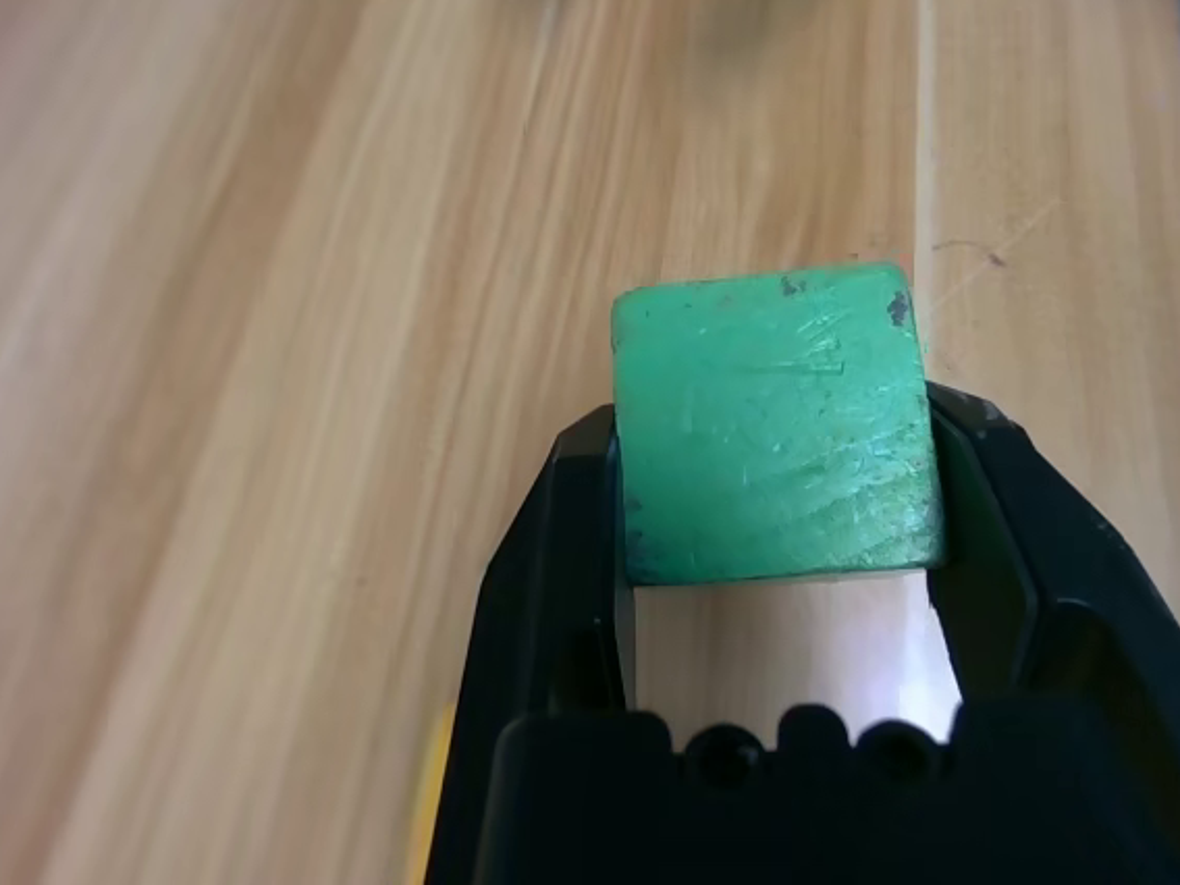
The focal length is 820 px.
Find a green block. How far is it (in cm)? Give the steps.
Pixel: (767, 391)
Endpoints: (620, 437), (926, 414)
Apparent size = sqrt((926 - 620)**2 + (437 - 414)**2) = 307 px
True size ~ 4.2 cm
Distance from the camera = focal length * true size / apparent size = 820 * 4.2 / 307 = 11.2 cm
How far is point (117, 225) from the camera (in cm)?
28.7
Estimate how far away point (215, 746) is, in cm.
22.3
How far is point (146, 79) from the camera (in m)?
0.310
